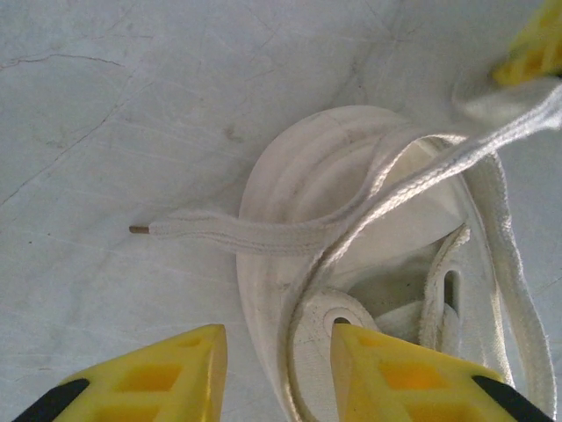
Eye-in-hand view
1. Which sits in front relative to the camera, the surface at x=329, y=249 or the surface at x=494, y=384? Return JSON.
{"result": "surface at x=494, y=384"}
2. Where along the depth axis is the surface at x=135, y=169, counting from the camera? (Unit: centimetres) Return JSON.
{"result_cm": 14.9}
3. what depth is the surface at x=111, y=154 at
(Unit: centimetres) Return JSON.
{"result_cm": 14.7}
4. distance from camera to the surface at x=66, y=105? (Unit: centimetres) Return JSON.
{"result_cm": 14.3}
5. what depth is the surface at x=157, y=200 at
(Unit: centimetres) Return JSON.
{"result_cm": 15.2}
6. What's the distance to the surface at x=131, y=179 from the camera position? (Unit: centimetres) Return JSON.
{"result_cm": 14.9}
